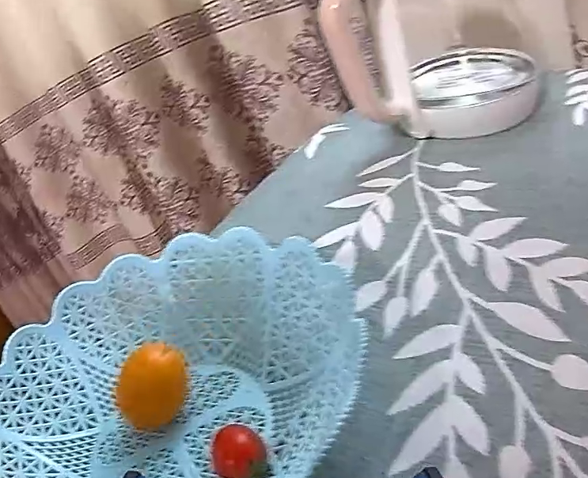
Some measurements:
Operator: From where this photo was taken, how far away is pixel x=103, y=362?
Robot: Around 27.3 cm.
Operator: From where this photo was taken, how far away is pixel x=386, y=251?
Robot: Around 30.0 cm.
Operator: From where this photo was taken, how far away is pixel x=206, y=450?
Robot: Around 21.4 cm.
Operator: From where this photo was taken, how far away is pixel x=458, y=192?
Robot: Around 32.8 cm.
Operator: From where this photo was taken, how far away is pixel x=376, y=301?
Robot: Around 26.9 cm.
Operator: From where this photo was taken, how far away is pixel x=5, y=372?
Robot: Around 23.9 cm.
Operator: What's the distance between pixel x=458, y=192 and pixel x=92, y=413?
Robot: Around 27.8 cm.
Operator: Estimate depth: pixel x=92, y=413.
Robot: Around 25.3 cm.
